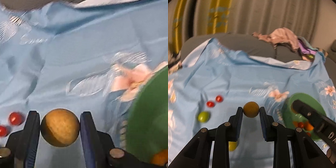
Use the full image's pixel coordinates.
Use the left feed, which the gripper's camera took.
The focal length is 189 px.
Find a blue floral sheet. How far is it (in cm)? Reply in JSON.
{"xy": [61, 59], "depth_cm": 45.8}
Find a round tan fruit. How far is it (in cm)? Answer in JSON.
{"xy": [60, 127], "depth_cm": 11.1}
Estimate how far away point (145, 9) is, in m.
0.466
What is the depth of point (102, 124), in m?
0.282
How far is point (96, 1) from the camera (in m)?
0.509
